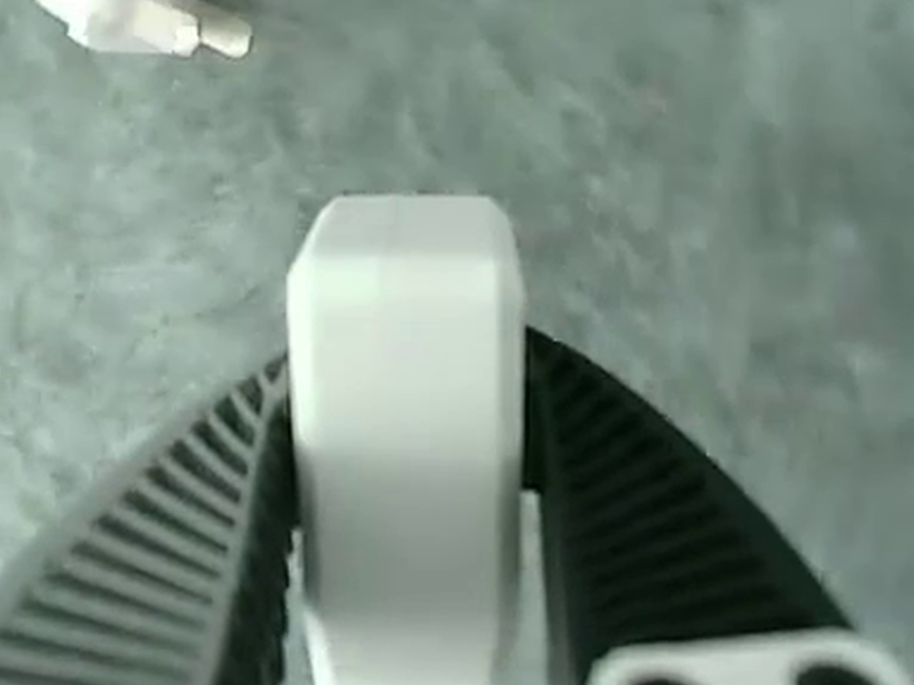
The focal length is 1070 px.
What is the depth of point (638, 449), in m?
0.105
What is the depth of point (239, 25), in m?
0.178
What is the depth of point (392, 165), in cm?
17.5
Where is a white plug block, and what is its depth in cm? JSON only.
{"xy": [406, 297], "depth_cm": 9.9}
